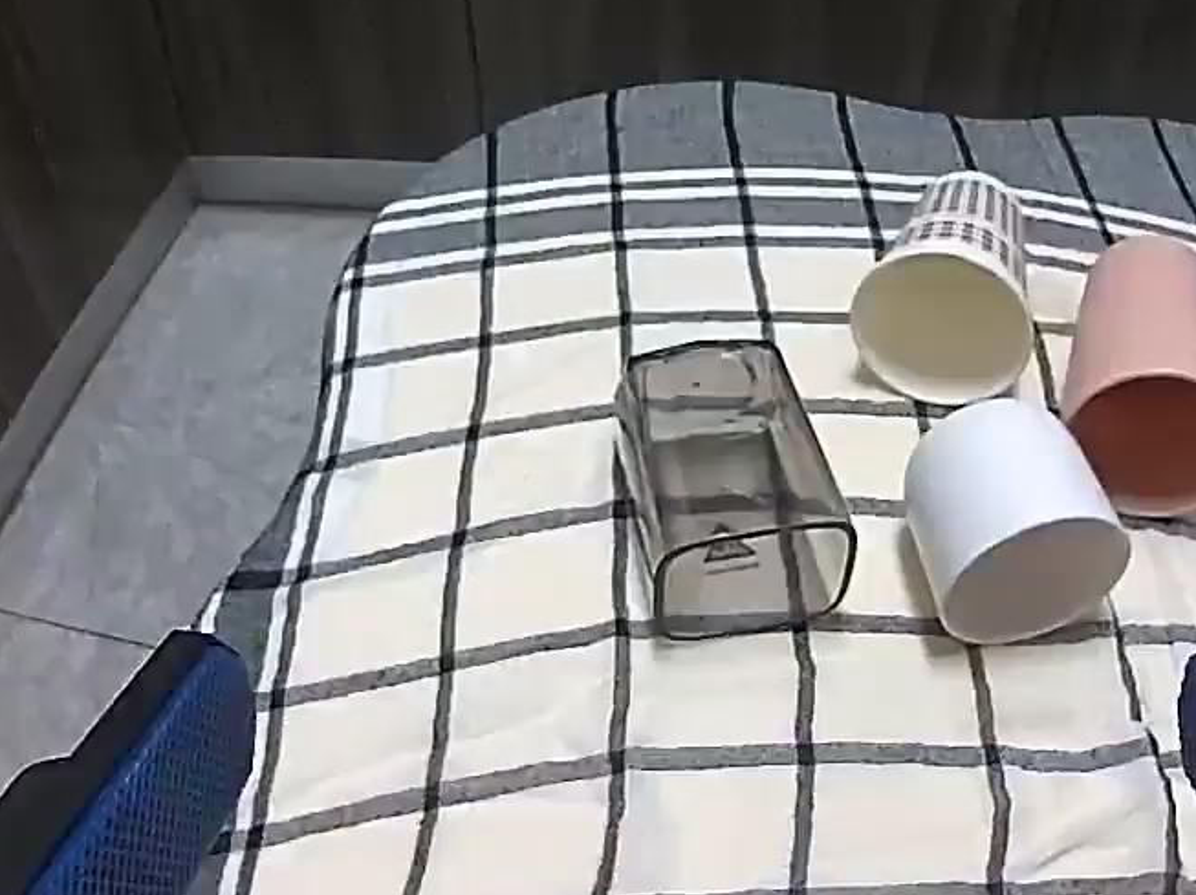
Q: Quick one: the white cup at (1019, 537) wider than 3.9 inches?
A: no
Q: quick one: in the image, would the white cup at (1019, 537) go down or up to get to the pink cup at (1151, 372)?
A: up
